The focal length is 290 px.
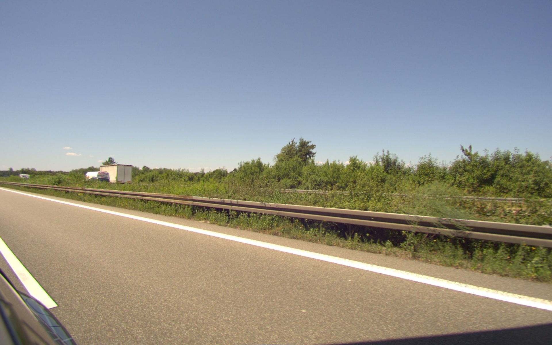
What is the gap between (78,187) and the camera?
20.8m

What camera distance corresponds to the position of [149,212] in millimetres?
11491

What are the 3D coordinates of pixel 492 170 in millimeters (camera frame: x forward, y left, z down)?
(25993, -20006, -78)

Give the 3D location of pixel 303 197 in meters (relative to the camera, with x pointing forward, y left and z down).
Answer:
(8.63, -0.95, 0.78)

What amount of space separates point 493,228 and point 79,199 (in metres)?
20.1

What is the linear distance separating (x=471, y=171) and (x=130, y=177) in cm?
4754

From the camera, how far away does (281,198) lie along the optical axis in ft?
29.9

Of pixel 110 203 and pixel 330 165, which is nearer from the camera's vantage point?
pixel 110 203

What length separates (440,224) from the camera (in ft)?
16.5

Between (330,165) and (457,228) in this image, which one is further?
(330,165)

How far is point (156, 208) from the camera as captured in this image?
1169 centimetres

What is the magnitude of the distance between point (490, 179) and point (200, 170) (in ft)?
154

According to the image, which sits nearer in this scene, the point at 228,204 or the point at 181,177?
the point at 228,204

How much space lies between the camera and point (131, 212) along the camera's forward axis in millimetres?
11598

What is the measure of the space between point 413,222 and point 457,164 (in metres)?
29.0

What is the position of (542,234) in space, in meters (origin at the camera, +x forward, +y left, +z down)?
(4.28, -4.03, 0.91)

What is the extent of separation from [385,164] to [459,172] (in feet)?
23.4

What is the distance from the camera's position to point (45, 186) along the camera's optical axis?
84.1ft

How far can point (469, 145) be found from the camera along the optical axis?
28.4 m

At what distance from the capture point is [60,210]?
12530 mm

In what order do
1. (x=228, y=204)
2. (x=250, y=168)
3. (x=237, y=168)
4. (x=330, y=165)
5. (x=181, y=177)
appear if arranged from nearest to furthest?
(x=228, y=204)
(x=330, y=165)
(x=250, y=168)
(x=237, y=168)
(x=181, y=177)

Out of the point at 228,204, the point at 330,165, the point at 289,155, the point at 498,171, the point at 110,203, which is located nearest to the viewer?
the point at 228,204

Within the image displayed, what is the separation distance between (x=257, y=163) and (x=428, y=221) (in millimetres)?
37890
